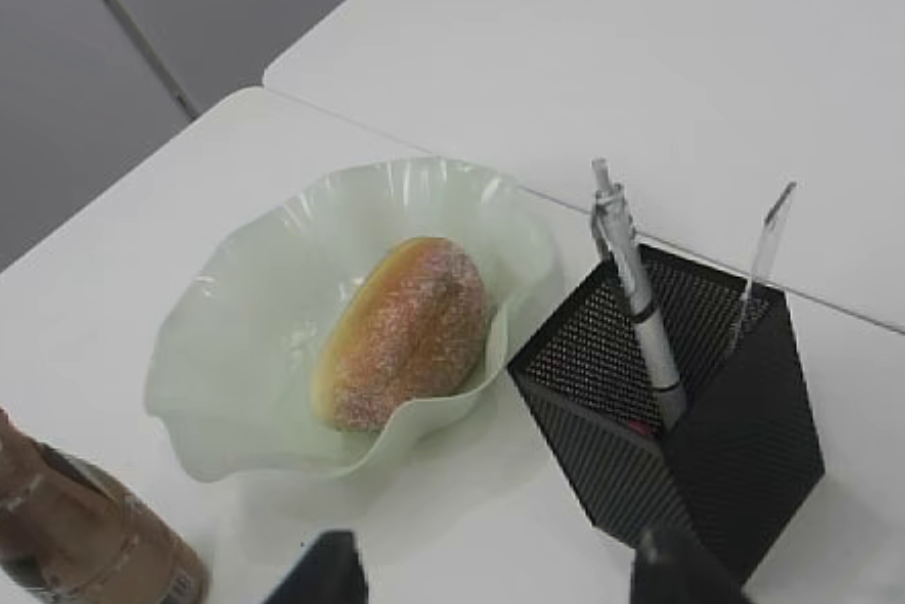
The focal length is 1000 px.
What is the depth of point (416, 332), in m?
0.473
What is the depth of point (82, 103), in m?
1.303
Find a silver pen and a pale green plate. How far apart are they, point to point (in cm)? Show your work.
Silver pen: at (613, 226), depth: about 36.3 cm
Pale green plate: at (240, 338), depth: about 56.2 cm
Gap in the image plane: about 19.1 cm
Depth gap = 56.2 - 36.3 = 19.9 cm
Straight-line distance = sqrt(gap in the image plane^2 + depth gap^2) = sqrt(19.1^2 + 19.9^2) = 27.6 cm
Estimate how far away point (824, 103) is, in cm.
55.9
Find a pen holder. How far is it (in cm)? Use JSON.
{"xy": [727, 478], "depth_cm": 34.9}
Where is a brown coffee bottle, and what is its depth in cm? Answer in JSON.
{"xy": [58, 523], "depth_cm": 41.4}
